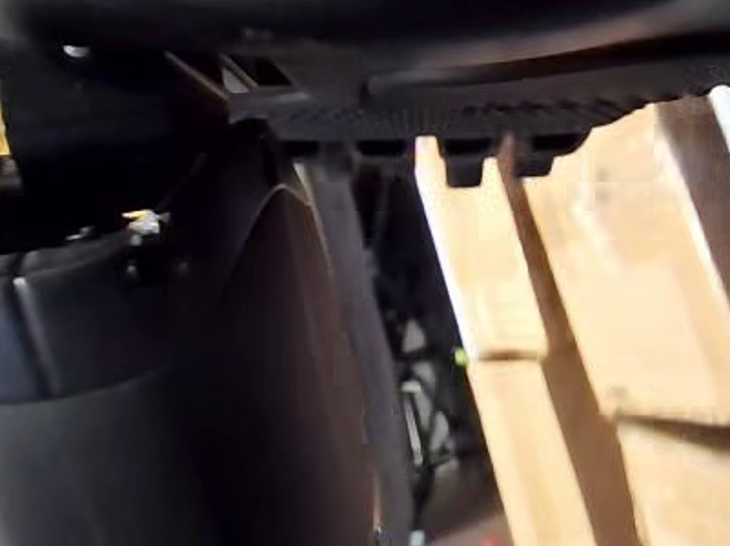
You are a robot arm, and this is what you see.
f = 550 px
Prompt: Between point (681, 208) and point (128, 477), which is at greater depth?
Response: Point (681, 208)

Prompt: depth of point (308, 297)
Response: 8.6 cm

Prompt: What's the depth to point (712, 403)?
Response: 29.5 cm

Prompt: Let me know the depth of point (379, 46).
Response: 5.5 cm

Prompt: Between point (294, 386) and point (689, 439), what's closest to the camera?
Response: Point (294, 386)

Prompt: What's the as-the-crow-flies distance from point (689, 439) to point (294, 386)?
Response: 32.3 cm

